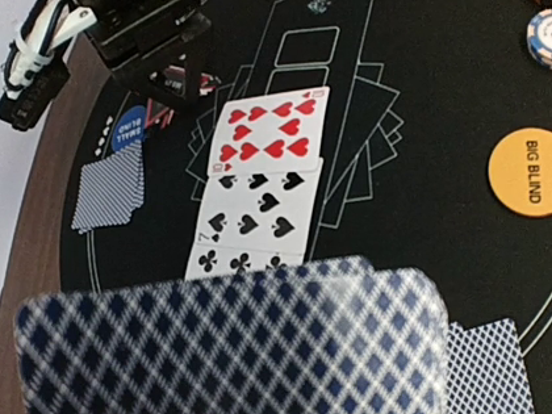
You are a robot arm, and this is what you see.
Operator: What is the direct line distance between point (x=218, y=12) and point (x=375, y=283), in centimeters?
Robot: 37.0 cm
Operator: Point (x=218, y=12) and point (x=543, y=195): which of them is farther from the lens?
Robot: Point (x=218, y=12)
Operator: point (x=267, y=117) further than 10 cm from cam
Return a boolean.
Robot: True
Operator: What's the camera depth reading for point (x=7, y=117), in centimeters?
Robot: 25.6 cm
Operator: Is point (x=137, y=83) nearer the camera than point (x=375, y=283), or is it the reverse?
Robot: Point (x=375, y=283)
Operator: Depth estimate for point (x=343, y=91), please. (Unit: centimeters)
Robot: 27.7 cm
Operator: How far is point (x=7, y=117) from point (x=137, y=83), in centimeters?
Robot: 9.6 cm
